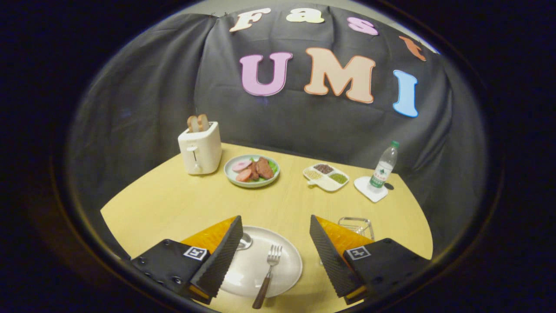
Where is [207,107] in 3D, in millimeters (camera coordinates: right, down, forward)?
(-476, -408, 771)

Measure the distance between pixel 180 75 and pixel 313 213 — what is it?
3.648 feet

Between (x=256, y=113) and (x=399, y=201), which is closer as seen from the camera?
(x=399, y=201)

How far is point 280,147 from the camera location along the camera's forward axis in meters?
0.790

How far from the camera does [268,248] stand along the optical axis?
25.1 cm

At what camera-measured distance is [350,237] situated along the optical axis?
0.090 m

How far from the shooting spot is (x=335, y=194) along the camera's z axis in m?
0.439

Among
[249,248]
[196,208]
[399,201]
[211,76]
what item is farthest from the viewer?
[211,76]

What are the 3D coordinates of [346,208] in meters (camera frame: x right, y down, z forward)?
(0.203, 0.162, 0.385)

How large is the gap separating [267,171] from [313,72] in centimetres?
57.2

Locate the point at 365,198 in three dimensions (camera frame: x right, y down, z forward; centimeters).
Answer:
(29.4, 14.6, 42.2)

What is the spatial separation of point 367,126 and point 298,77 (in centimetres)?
43.8

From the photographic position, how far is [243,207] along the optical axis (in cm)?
36.8

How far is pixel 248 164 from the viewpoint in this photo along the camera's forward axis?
0.532 meters

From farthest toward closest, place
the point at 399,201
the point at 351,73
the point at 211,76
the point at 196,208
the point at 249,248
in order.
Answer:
the point at 211,76 → the point at 351,73 → the point at 399,201 → the point at 196,208 → the point at 249,248

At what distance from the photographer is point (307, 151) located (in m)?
0.759

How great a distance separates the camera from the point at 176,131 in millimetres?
748

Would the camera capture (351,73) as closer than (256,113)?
Yes

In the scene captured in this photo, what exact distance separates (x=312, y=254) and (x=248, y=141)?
737 mm

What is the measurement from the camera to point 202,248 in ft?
0.227

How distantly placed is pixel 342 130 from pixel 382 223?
1.711ft

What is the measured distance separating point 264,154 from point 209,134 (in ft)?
1.011
